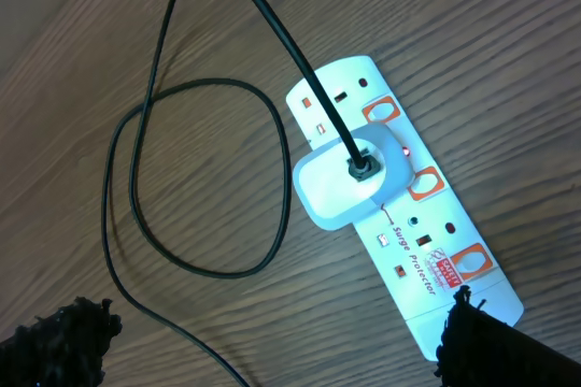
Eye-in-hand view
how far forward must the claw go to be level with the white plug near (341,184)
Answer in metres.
0.117
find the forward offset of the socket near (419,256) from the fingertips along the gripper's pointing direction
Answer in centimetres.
11.1
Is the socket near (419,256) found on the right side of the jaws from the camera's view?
yes
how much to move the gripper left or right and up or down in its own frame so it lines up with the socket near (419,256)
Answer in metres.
0.087 to the right and 0.057 down
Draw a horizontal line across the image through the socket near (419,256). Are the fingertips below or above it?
below
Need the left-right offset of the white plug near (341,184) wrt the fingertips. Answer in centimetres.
3.6 to the right
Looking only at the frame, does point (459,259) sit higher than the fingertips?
yes
